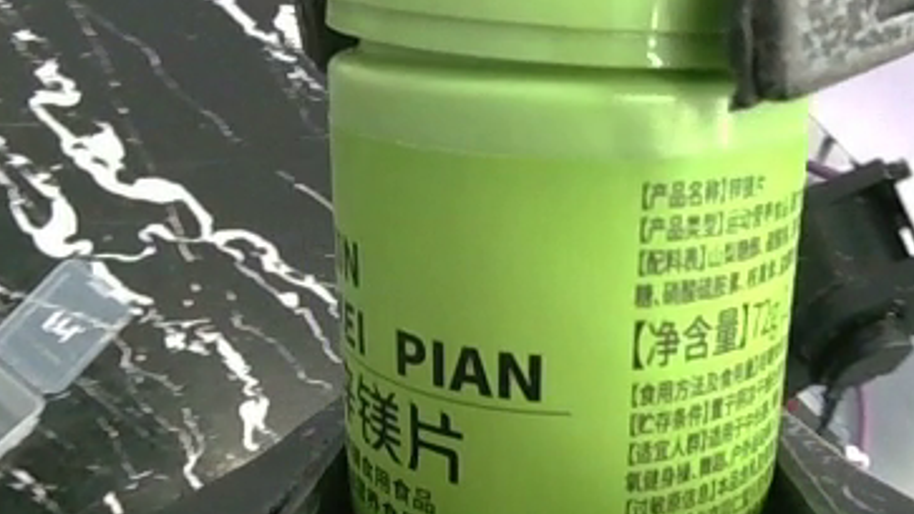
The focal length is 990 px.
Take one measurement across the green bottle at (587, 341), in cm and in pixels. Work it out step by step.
True span ≈ 4.5 cm
Edges: (345, 355), (785, 331)
Span in the image = √((785 - 345)² + (355 - 331)²) = 441 px
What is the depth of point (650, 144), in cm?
8.1
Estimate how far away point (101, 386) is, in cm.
35.1
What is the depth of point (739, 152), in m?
0.086
